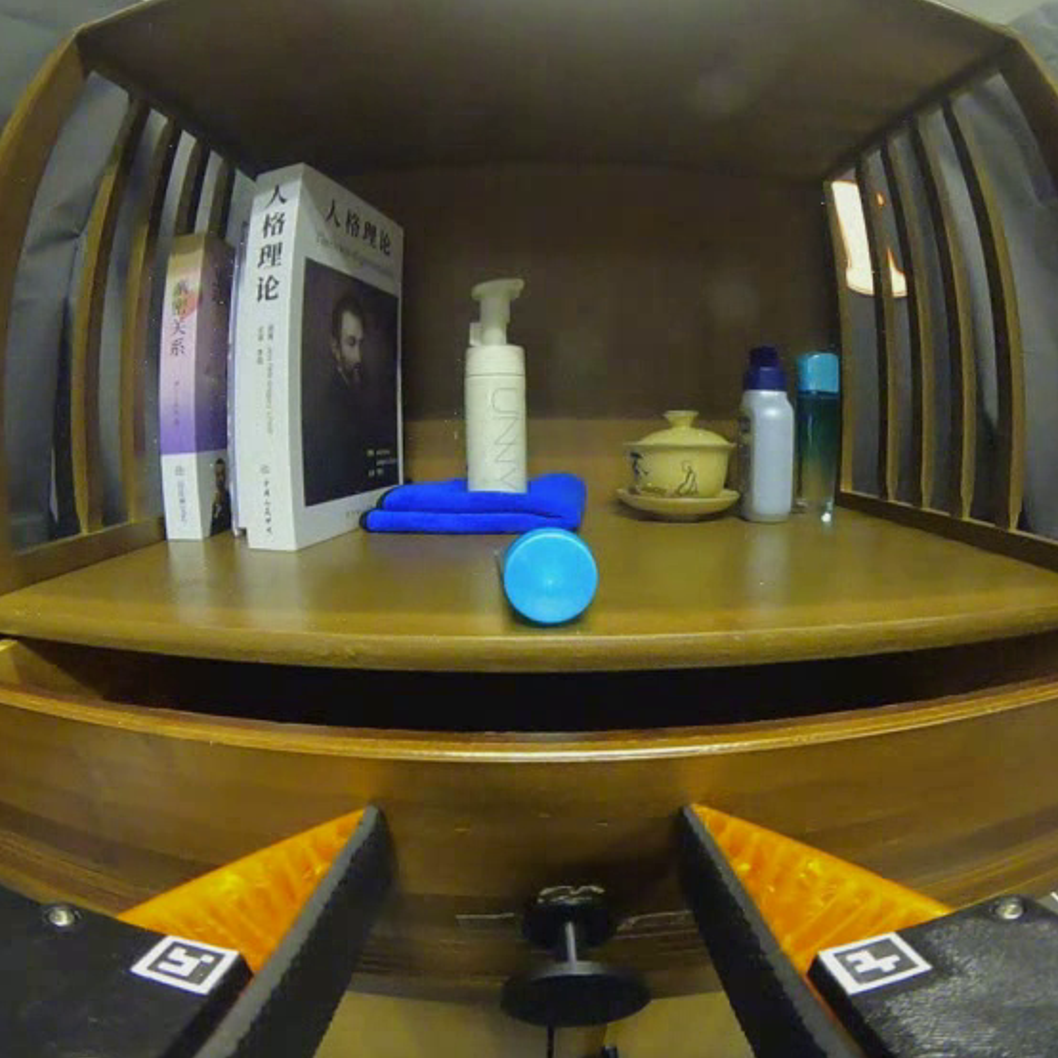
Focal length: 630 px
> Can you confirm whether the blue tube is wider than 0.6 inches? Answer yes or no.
Yes.
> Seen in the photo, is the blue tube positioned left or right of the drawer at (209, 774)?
right
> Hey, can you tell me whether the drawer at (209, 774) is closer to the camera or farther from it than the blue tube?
closer
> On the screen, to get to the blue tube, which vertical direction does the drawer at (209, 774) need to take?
up
